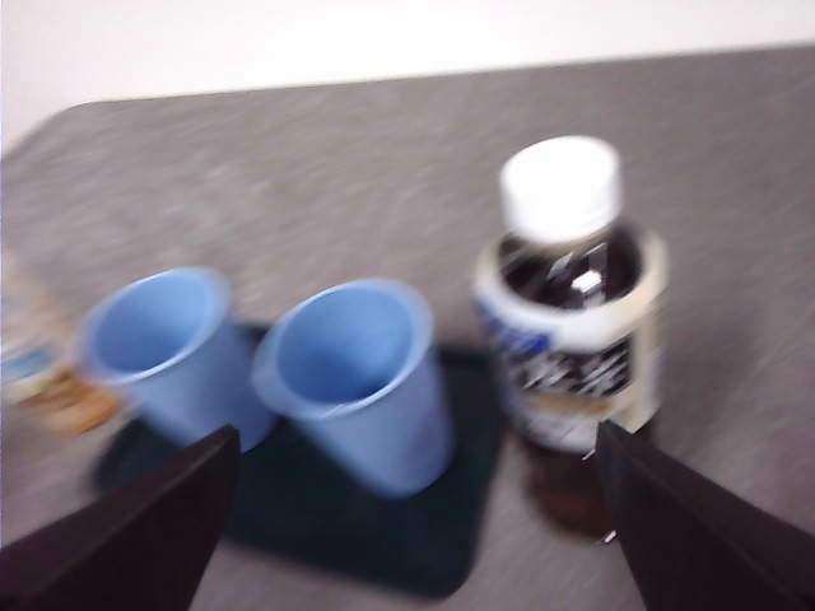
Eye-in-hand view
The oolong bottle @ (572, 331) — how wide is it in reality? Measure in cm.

6.0

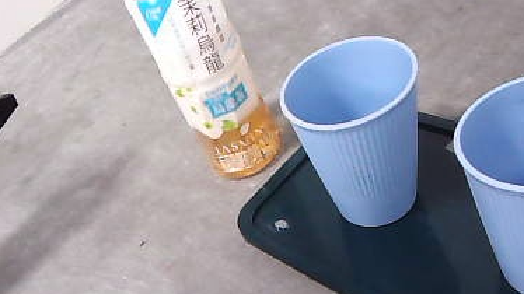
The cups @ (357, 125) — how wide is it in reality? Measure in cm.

7.3

